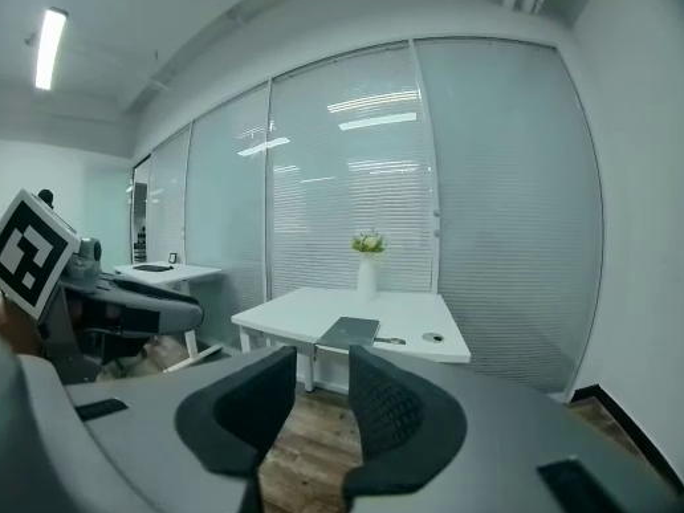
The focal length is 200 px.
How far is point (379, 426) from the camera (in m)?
0.073
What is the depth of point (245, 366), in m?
0.077
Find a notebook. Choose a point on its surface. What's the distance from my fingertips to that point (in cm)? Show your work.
Where the fingertips would meet: at (315, 340), depth ~ 10.7 cm
Notebook: at (349, 333), depth ~ 55.0 cm
Ahead = object depth - fingertip depth = 55.0 - 10.7 = 44.3 cm
Right of the fingertips ~ 6.9 cm
Down from the fingertips ~ 19.8 cm
Straight-line distance = sqrt(ahead**2 + right**2 + down**2) = sqrt(44.3**2 + 6.9**2 + 19.8**2) = 49.0 cm
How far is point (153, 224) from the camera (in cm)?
210.0
